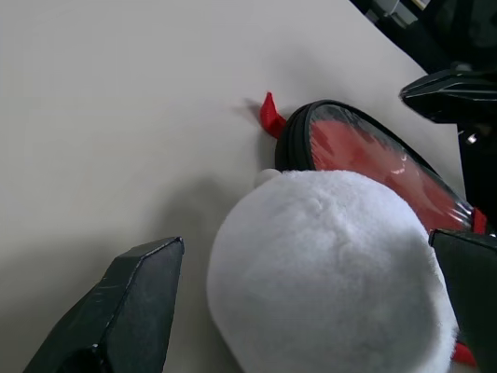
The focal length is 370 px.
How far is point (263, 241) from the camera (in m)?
0.101
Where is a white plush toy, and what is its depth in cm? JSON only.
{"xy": [332, 284], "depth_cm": 9.2}
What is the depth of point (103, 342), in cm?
5.9
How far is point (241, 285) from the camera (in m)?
0.099
